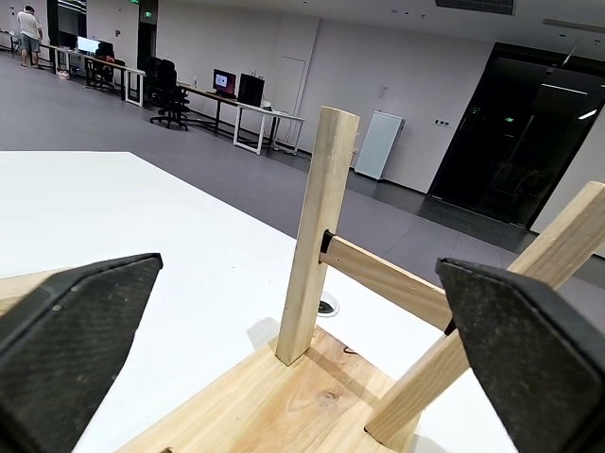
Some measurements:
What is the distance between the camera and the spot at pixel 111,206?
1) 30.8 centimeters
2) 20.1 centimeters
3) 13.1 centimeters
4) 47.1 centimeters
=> 4)
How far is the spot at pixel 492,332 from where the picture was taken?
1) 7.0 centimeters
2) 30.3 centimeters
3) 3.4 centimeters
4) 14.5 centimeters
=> 1)
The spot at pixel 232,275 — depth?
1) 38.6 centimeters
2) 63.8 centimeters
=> 1)
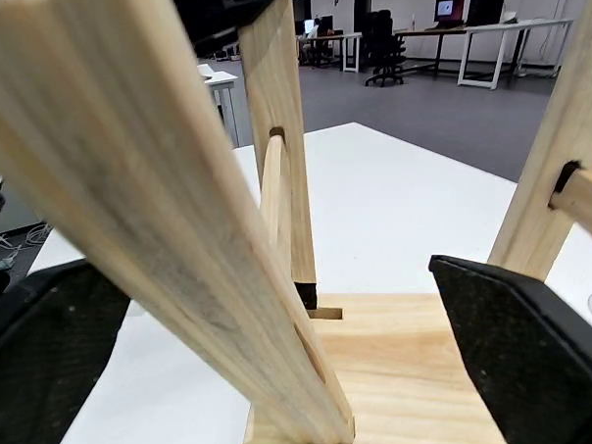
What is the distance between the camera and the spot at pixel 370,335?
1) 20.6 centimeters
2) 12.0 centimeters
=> 1)
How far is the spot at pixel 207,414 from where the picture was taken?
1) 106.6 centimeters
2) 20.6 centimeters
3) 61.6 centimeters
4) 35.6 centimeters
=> 2)
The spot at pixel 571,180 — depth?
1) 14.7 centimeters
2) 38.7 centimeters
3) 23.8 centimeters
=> 1)
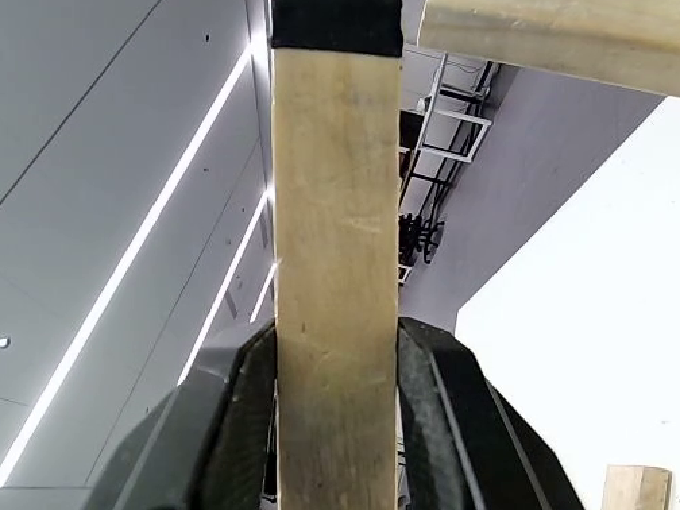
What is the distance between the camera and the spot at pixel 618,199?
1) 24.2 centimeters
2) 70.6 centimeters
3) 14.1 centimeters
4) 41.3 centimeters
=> 4)
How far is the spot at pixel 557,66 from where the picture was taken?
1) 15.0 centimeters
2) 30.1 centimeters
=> 1)
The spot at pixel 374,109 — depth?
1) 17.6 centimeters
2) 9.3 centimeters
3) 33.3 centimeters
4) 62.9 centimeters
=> 2)
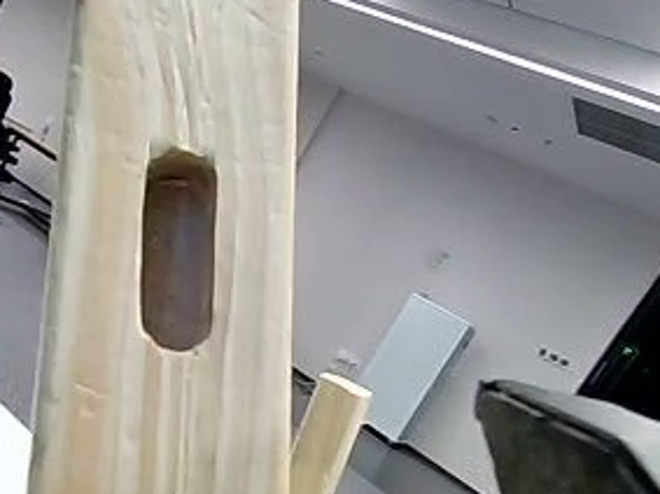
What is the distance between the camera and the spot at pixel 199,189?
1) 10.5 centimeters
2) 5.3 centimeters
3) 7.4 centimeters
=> 1)
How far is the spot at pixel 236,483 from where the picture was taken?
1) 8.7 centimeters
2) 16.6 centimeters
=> 1)
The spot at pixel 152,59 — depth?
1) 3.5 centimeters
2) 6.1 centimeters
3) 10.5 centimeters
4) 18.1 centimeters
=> 3)
